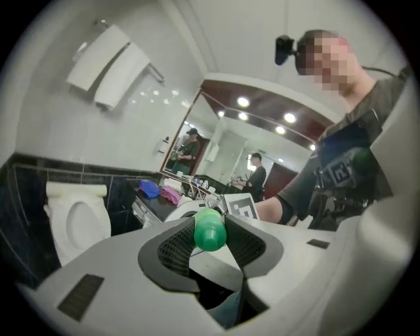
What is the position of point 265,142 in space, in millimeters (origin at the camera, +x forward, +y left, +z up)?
(2011, -1291, 525)

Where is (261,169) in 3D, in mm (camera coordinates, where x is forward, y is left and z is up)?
(1991, -1162, -89)

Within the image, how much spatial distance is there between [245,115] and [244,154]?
141.1 cm

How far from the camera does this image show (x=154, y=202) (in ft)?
2.084

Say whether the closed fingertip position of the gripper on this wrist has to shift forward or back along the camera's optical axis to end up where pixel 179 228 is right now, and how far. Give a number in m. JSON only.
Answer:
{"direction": "back", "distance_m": 0.036}

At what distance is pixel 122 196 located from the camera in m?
0.703

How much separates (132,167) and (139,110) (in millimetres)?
458

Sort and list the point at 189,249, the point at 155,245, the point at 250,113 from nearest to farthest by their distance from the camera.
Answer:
1. the point at 155,245
2. the point at 189,249
3. the point at 250,113

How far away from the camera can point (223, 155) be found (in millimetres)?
2448

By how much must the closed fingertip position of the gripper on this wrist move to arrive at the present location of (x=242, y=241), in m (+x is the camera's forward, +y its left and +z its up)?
(-0.041, -0.022, -0.010)

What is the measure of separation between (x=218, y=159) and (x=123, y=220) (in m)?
2.156

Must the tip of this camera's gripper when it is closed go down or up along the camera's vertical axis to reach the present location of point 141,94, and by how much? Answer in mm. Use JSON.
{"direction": "up", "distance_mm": 550}

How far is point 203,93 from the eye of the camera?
3.388ft

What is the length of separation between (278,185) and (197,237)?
251.4cm

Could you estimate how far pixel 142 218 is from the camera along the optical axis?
603 mm

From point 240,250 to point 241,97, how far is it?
45.30 inches

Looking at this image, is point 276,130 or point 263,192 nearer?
point 276,130

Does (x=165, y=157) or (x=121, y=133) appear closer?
(x=121, y=133)

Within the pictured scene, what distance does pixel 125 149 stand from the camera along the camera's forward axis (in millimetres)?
608

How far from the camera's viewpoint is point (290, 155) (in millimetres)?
1799

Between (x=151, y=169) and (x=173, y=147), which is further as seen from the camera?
(x=173, y=147)

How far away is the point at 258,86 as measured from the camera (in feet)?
2.395

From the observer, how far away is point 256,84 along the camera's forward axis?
73.1cm

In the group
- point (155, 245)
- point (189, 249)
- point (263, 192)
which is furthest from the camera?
point (263, 192)

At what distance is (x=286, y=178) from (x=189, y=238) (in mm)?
2605

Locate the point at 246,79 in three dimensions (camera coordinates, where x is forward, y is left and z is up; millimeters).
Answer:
(753, -386, 846)

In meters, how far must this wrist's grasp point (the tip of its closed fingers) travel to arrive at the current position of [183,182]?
1.055
